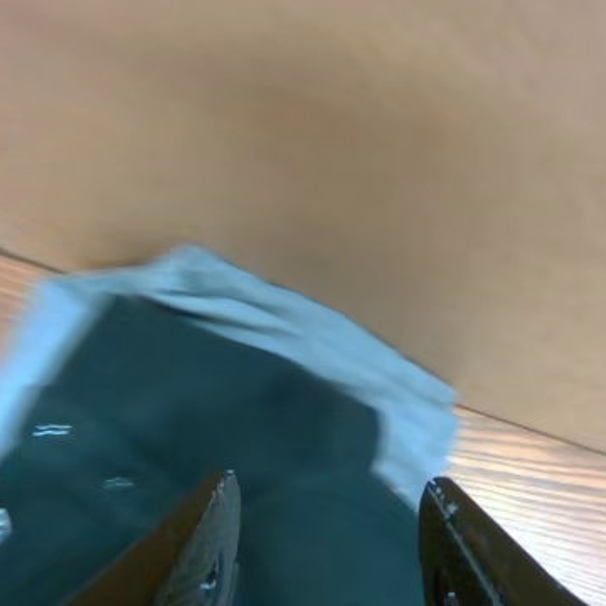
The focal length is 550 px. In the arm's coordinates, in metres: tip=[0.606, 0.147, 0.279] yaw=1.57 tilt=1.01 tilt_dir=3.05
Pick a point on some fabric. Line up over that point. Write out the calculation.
Fabric: pixel (228, 302)
Where the gripper would land: (274, 583)
Gap right in the picture ≈ -0.036 m
Gap up in the picture ≈ 0.147 m
Picture right, in the arm's axes = (cos(yaw), sin(yaw)) = (cos(1.57), sin(1.57)) = (0.001, 1.000)
Picture up, in the arm's axes = (-sin(yaw), cos(yaw)) = (-1.000, 0.001)
Move = gap right * picture right + gap up * picture up = -0.036 * (0.001, 1.000) + 0.147 * (-1.000, 0.001) = (-0.147, -0.036) m
New position = tip + move = (0.606, 0.147) + (-0.147, -0.036) = (0.459, 0.111) m
Distance to move = sqrt((-0.147)^2 + (-0.036)^2) = 0.151 m
Lined up already (within 0.02 m)? 0.151 >= 0.02, so no
